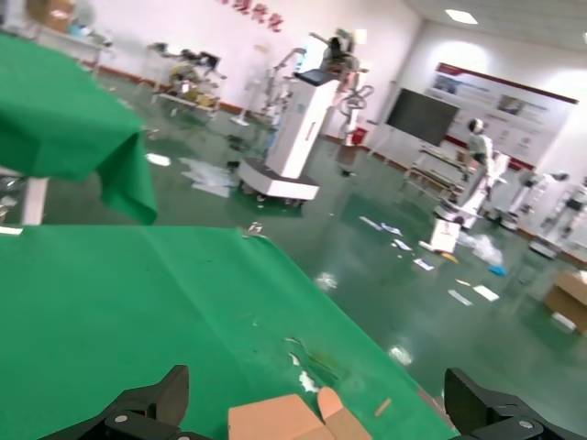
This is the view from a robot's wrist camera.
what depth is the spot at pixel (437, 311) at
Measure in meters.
2.599
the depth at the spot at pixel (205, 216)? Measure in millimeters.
2522
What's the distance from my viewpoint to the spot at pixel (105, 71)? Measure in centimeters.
502.8
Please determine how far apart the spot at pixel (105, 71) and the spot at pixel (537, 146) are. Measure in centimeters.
671.0
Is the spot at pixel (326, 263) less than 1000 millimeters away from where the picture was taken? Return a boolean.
False
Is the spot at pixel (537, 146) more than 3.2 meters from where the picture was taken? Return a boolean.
True
